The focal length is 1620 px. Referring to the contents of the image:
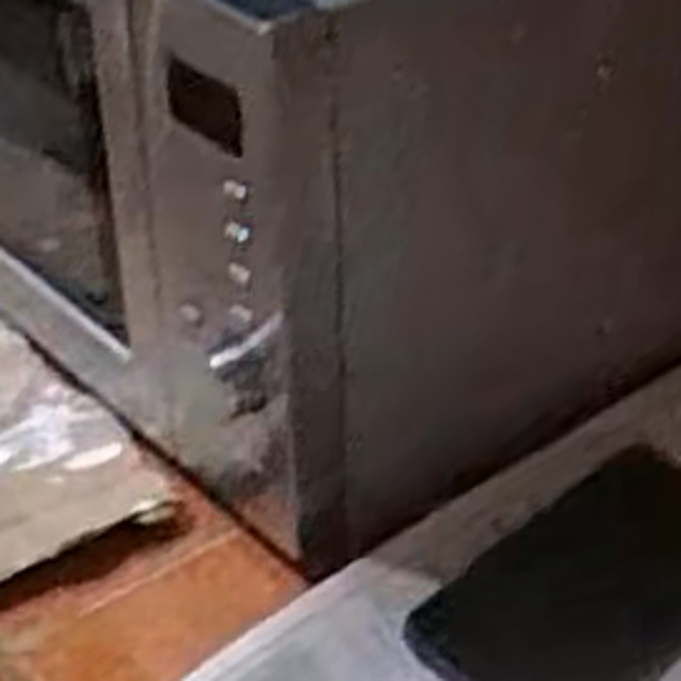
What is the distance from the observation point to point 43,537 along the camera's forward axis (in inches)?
28.89

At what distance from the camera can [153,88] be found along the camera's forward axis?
0.62m

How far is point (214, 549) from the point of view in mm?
758

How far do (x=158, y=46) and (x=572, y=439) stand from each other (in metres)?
0.29

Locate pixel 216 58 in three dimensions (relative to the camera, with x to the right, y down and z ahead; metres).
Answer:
(-0.046, -0.105, 0.598)

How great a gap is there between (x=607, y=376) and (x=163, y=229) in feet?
0.77

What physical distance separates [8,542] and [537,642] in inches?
9.56

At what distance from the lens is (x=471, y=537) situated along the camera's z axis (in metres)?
0.73

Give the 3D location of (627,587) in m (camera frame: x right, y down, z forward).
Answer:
(0.121, 0.105, 0.707)

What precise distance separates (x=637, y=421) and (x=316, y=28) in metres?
0.30

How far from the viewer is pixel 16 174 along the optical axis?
3.448 ft

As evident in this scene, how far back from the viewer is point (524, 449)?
0.77 m

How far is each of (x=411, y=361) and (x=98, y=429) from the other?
19.4 centimetres

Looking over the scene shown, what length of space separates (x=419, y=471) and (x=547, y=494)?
0.06m

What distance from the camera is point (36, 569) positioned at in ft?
2.37

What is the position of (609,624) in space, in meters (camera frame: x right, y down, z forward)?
(0.111, 0.119, 0.693)

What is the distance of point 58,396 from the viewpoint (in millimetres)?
831

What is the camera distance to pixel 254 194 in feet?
2.08
